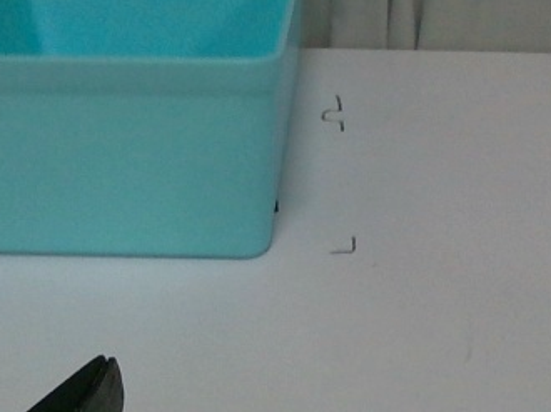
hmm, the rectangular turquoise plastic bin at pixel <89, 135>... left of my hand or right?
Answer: left
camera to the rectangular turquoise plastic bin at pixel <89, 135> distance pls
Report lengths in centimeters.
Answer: 31
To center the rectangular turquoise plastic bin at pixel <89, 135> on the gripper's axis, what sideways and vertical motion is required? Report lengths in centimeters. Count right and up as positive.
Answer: (-12, -5)
